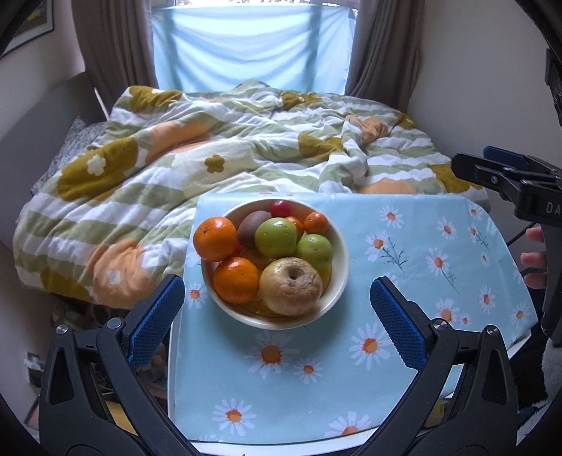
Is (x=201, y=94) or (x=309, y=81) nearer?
(x=201, y=94)

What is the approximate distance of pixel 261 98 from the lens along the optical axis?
98.7 cm

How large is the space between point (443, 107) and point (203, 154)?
129.6 centimetres

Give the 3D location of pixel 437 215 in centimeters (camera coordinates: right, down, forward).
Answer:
(34.4, -2.1, 39.7)

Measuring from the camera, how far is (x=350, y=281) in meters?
0.312

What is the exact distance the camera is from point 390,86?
3.840 feet

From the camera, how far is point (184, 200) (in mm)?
626

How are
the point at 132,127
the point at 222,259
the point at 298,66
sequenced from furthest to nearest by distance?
the point at 298,66 > the point at 132,127 > the point at 222,259

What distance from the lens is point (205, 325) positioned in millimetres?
261

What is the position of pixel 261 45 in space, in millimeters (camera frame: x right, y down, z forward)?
(-123, -1145, 1036)

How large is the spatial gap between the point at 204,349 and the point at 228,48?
59.57 inches

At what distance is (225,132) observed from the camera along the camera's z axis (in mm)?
796

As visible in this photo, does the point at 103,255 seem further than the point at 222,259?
Yes

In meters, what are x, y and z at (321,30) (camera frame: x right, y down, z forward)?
(0.269, -1.264, 0.976)

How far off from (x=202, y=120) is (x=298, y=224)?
652 mm

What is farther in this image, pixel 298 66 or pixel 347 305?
pixel 298 66

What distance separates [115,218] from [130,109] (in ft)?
1.779

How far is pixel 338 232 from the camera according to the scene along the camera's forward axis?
0.317m

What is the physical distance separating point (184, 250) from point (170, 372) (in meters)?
0.327

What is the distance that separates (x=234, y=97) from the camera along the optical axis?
3.244ft

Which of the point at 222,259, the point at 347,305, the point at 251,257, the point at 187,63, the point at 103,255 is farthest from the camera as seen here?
the point at 187,63

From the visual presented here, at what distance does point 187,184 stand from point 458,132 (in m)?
1.325

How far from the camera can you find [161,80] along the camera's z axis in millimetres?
1043
